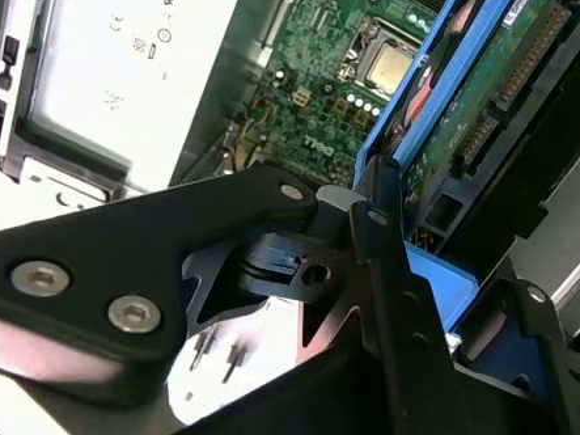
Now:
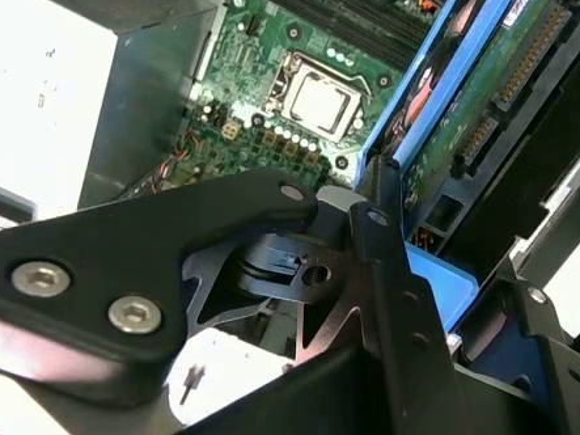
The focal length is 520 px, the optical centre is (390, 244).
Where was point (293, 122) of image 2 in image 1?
[366, 90]
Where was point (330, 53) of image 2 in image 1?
[411, 19]
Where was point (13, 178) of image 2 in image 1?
[110, 136]
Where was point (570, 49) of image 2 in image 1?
moved
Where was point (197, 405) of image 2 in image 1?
[238, 383]
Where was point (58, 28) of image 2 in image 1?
out of view
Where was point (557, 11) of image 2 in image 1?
moved
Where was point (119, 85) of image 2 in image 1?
[229, 39]
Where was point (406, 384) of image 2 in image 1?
on the gripper
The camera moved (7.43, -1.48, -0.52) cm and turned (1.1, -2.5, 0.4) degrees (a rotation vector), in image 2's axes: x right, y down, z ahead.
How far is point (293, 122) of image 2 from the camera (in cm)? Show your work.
Same point in image 1: (366, 90)
Lens distortion: small
With the camera's turn undone = (366, 90) rotated by (-1.1, 2.5, -0.4) degrees = (388, 101)
Shift in x = 388 - 293 = 95 px
Pixels from centre = 388 - 390 = -2 px
Depth = (focal length * move right - pixels from centre * move ahead) / shift = (520 * 7.43 - (-2) * (-0.52)) / 95 = (3863.6 - 1.04) / 95 = 3862.56 / 95 = 40.7 cm
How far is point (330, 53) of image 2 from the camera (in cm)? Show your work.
Same point in image 1: (411, 19)
Lens distortion: small
With the camera's turn undone = (411, 19) rotated by (-1.1, 2.5, -0.4) degrees = (432, 30)
Shift in x = 432 - 330 = 102 px
Pixels from centre = 432 - 390 = 42 px
Depth = (focal length * move right - pixels from centre * move ahead) / shift = (520 * 7.43 - 42 * (-0.52)) / 102 = (3863.6 - (-21.84)) / 102 = 3885.44 / 102 = 38.1 cm
